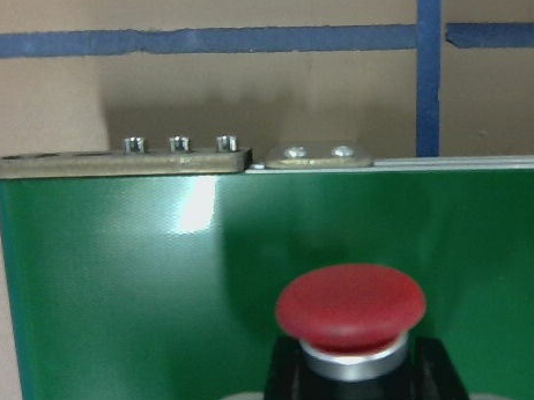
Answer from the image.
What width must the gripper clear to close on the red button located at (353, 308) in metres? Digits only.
0.041
